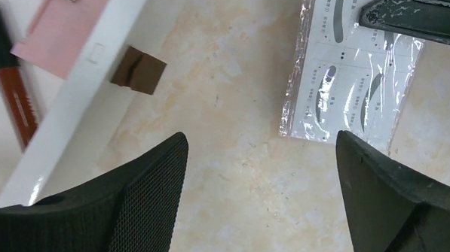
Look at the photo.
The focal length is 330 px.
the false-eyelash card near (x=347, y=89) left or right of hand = right
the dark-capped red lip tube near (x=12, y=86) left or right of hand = left
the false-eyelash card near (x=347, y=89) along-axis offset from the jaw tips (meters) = 0.08
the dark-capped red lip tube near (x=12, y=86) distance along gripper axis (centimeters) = 4
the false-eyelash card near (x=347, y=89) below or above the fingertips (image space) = above
